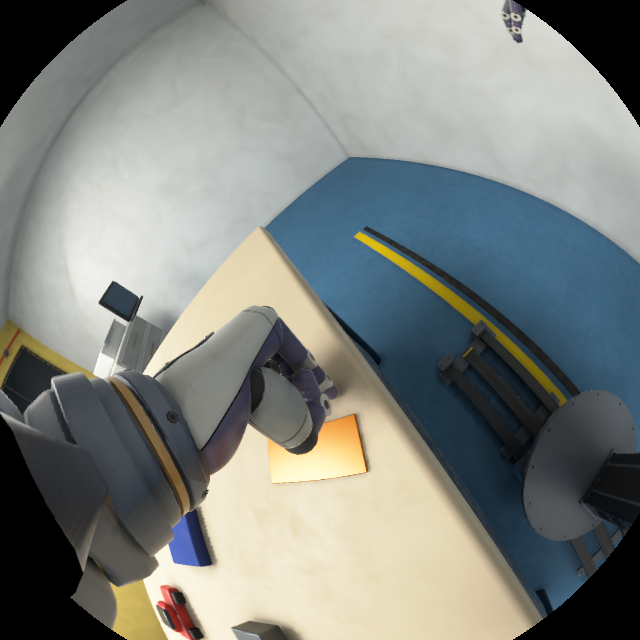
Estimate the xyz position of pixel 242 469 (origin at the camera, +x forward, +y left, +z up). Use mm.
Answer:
(203, 87, -167)

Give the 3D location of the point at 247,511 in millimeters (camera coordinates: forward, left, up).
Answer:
(171, 78, -206)

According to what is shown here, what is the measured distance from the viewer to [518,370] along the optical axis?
0.61 m

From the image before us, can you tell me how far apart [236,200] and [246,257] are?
2526mm

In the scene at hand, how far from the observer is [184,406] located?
61 mm

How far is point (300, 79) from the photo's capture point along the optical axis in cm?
151.4

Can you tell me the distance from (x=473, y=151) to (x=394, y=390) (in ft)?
5.54

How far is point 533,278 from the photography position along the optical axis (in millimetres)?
719

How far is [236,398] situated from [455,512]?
0.518 ft

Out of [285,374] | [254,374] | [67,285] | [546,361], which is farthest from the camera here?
[67,285]

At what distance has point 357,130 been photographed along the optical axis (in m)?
1.88

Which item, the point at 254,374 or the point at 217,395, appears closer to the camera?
the point at 217,395

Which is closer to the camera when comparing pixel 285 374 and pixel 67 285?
pixel 285 374

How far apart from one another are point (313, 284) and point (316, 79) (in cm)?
228.9

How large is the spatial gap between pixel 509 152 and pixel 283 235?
2206mm

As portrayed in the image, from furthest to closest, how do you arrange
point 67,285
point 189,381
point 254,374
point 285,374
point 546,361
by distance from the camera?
point 67,285 > point 546,361 > point 285,374 > point 254,374 > point 189,381

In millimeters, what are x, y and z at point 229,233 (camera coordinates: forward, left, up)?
(2628, 1181, 1128)

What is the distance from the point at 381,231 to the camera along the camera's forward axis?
4.783 feet

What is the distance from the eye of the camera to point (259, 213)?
2633mm

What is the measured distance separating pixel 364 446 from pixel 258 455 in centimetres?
11.9

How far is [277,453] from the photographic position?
18.8 cm

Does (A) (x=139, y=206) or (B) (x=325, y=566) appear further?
(A) (x=139, y=206)

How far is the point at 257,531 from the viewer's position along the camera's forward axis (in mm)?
152
